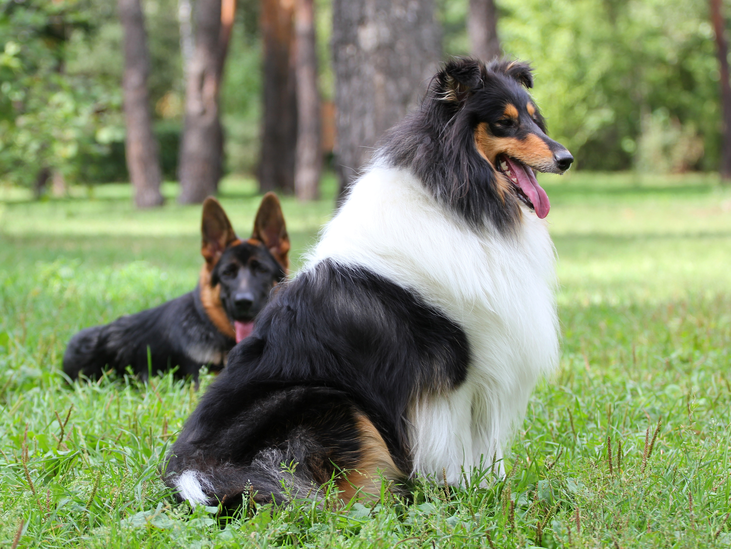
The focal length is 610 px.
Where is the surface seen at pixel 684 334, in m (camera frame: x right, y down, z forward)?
(2.71, 0.51, 5.21)

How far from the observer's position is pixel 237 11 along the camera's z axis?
94.2 ft

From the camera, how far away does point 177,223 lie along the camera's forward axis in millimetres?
13211

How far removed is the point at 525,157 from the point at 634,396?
6.54ft

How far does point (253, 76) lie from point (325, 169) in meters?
10.0

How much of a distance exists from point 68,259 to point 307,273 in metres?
6.97

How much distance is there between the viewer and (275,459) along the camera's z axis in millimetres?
2365

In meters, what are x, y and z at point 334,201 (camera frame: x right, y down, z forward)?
(-0.43, -1.01, 8.52)

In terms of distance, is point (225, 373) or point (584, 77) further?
point (584, 77)

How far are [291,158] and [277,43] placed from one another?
155 inches

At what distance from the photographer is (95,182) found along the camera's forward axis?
16.3 meters

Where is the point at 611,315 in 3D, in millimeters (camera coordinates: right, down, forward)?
(2397, 396, 5984)

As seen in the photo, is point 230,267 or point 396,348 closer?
point 396,348

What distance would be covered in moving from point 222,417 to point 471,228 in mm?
1278

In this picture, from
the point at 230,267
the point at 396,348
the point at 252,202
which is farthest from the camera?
the point at 252,202

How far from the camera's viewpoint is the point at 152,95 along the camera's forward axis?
3672 centimetres

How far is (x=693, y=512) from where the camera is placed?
2273mm

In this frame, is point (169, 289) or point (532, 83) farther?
point (169, 289)

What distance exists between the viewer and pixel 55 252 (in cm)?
923

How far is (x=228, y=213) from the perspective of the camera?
15633mm

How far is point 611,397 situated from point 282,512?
230 centimetres

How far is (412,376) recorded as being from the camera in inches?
98.0

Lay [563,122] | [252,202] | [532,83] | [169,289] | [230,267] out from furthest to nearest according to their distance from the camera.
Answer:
[563,122] → [252,202] → [169,289] → [230,267] → [532,83]
